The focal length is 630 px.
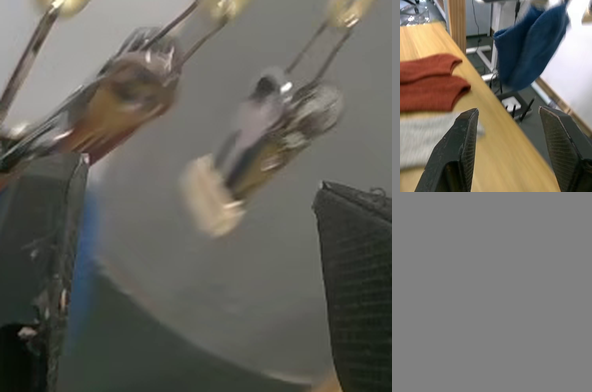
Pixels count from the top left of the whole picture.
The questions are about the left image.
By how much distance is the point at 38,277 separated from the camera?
0.223ft

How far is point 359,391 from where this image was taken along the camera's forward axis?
0.284 feet

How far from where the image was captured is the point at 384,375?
0.263ft

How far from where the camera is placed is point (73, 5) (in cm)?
15.2

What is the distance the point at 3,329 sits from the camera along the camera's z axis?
63 millimetres

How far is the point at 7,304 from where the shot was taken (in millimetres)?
65

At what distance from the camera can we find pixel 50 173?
0.08 metres
